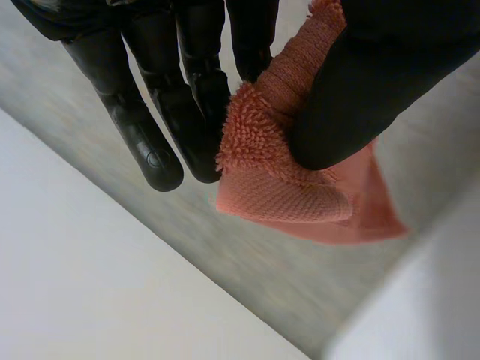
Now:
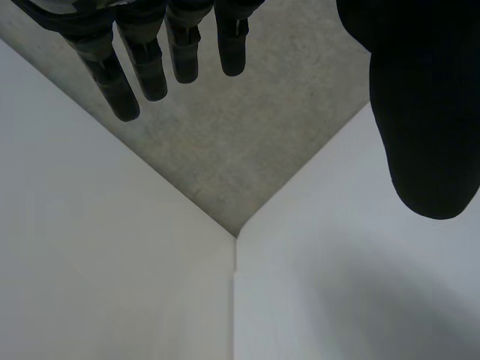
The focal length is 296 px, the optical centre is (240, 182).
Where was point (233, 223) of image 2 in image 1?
[312, 342]
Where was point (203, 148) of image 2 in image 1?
[270, 255]
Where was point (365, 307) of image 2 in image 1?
out of view
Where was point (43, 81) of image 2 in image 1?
[106, 200]
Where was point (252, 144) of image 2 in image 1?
[327, 246]
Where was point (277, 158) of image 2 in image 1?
[361, 261]
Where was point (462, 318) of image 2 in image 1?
out of view
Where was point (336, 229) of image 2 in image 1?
out of view
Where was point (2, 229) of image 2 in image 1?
out of view
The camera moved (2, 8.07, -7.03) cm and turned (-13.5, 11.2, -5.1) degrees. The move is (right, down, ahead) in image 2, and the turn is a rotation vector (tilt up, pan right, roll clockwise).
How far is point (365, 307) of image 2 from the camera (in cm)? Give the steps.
Match in image 1: out of view, so can't triangulate
Estimated depth: about 26.8 cm
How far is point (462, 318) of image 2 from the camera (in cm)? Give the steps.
Match in image 1: out of view, so can't triangulate
Estimated depth: about 20.1 cm
